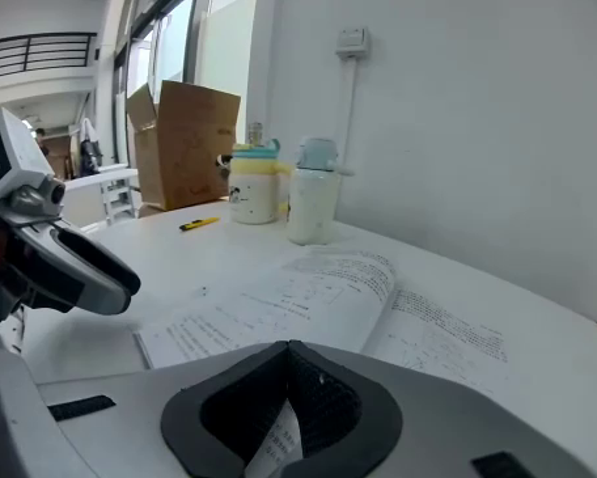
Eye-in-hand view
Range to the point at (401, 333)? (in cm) 18
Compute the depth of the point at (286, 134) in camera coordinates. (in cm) 61
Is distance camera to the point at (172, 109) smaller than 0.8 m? Yep.
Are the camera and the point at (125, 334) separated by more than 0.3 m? Nope.
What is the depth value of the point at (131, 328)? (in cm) 15
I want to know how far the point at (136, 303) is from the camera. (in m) 0.18
